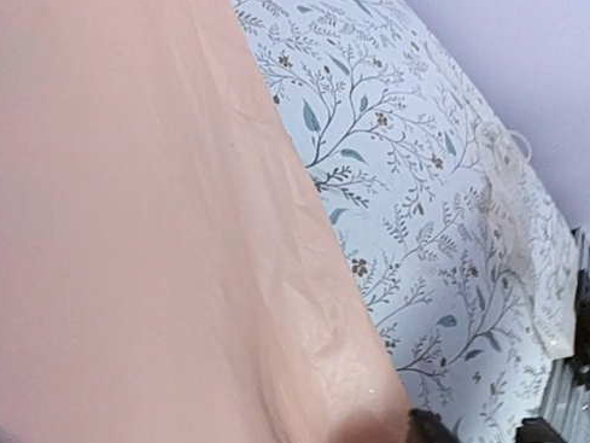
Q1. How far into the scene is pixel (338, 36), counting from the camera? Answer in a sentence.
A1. From where the picture was taken, pixel (338, 36) is about 40.1 centimeters away.

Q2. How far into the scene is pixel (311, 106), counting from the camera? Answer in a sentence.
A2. From where the picture was taken, pixel (311, 106) is about 32.2 centimeters away.

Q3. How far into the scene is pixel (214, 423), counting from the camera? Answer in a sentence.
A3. From where the picture was taken, pixel (214, 423) is about 17.2 centimeters away.

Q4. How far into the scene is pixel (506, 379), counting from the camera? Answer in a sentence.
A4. From where the picture was taken, pixel (506, 379) is about 31.6 centimeters away.

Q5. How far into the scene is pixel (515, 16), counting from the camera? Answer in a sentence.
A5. From where the picture was taken, pixel (515, 16) is about 51.7 centimeters away.

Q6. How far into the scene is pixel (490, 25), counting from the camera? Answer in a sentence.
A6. From where the picture was taken, pixel (490, 25) is about 54.7 centimeters away.

